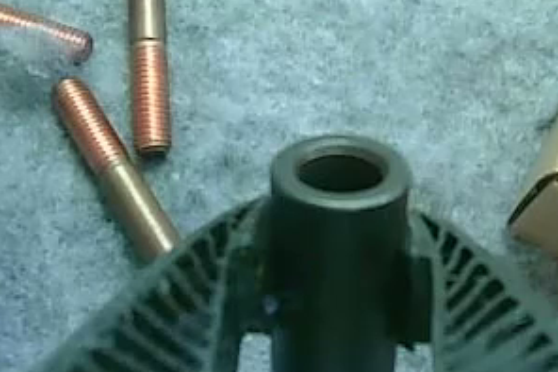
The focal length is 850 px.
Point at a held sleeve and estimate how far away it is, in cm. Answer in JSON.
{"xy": [332, 340], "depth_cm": 11.8}
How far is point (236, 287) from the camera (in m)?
0.110
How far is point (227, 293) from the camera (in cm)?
10.6
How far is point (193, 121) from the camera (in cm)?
22.4
